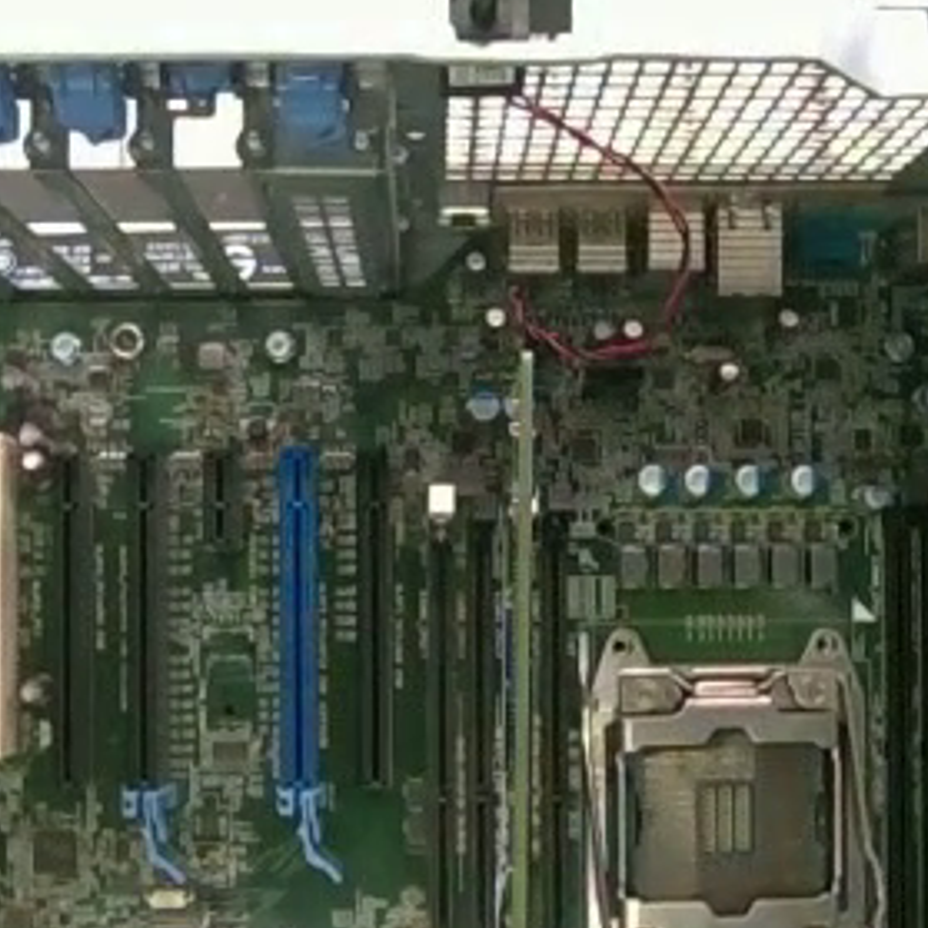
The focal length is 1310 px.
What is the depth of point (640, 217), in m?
0.35
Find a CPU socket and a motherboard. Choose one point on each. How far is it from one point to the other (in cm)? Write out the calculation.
CPU socket: pixel (730, 819), depth ≈ 35.7 cm
Motherboard: pixel (380, 666), depth ≈ 35.5 cm
Offset in the image plane ≈ 10.4 cm
Depth offset = 35.7 − 35.5 = 0.2 cm
Total distance = √(offset in the image plane² + depth offset²) = √(10.4² + 0.2²) = 10.4 cm
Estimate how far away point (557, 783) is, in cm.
35.8
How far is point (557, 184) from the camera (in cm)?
32.7
